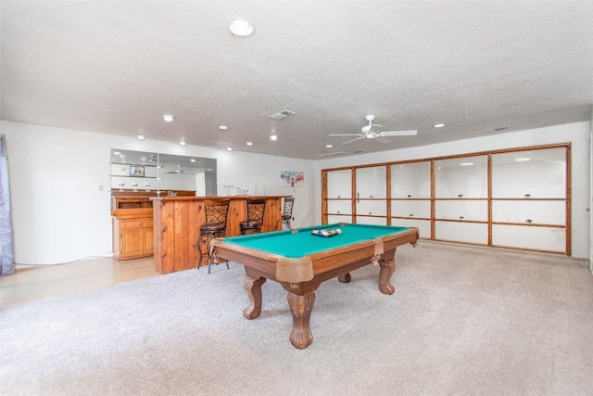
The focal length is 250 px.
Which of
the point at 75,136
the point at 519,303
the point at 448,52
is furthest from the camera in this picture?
the point at 75,136

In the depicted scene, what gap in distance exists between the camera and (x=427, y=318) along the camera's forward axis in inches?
96.4

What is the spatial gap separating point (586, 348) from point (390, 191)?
5462 millimetres

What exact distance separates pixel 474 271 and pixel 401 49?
3484 mm

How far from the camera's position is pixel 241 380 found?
5.46 ft

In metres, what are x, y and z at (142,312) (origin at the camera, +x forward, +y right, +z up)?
(2.63, -1.60, -1.19)

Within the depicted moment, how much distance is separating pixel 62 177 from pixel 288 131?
4.21 m

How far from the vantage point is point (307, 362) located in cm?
184

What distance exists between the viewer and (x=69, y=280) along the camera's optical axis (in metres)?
3.63

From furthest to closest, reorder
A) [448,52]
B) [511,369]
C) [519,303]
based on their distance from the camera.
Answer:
[519,303]
[448,52]
[511,369]

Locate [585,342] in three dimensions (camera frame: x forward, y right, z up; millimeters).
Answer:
(2039, 2328, -1166)

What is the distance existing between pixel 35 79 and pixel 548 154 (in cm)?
805

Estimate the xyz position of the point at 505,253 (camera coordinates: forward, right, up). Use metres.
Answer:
(4.98, 4.12, -1.10)

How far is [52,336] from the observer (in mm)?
2199

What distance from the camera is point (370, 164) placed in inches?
299

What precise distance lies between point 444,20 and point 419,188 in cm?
548

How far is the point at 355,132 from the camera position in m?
5.09

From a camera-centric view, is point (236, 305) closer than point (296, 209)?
Yes

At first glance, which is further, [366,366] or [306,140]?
[306,140]

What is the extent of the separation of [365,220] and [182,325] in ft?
21.0

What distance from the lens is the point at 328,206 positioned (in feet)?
29.3

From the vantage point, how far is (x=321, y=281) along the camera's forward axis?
220 centimetres
